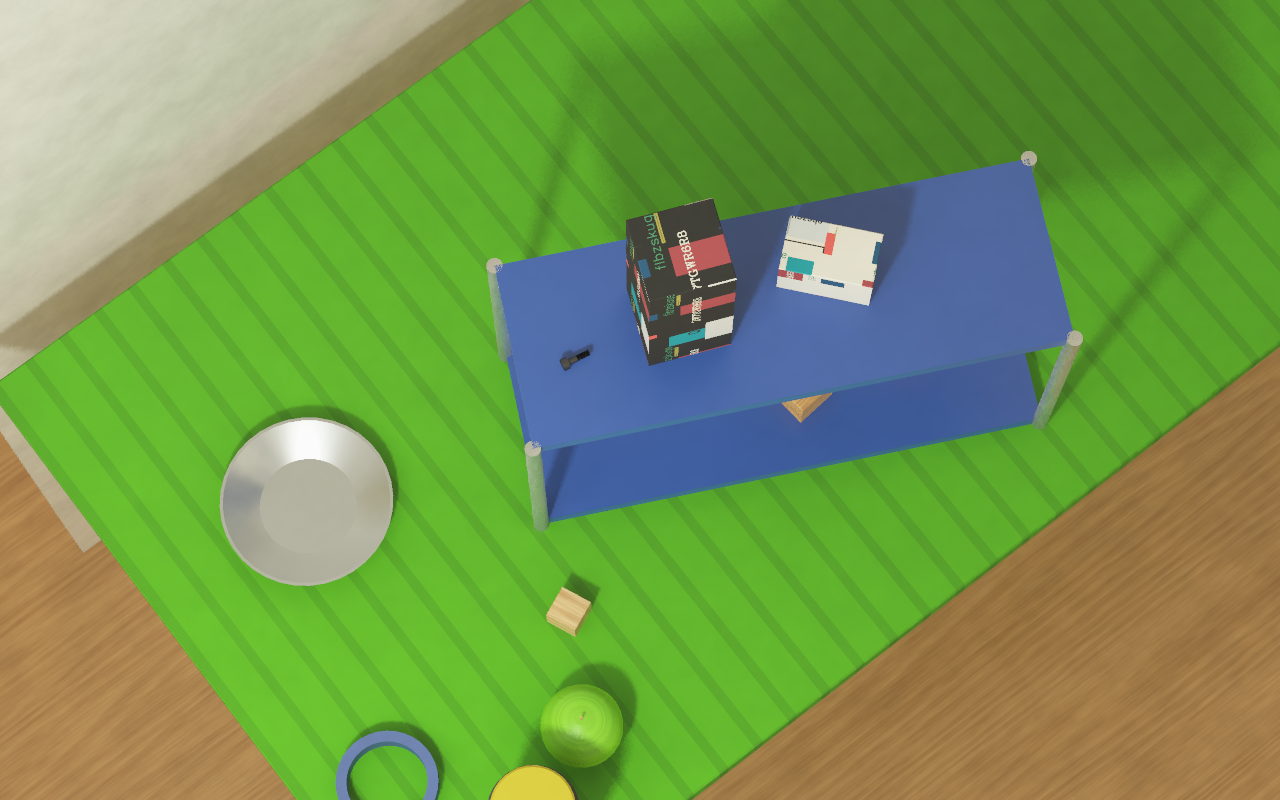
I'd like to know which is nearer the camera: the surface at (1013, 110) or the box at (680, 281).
The box at (680, 281)
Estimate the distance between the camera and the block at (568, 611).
About 330 centimeters
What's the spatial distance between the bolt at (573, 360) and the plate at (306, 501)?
About 40 centimeters
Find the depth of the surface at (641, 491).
About 334 centimeters
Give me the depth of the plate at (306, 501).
About 335 centimeters
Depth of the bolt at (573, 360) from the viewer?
About 309 centimeters
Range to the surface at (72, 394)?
About 338 centimeters
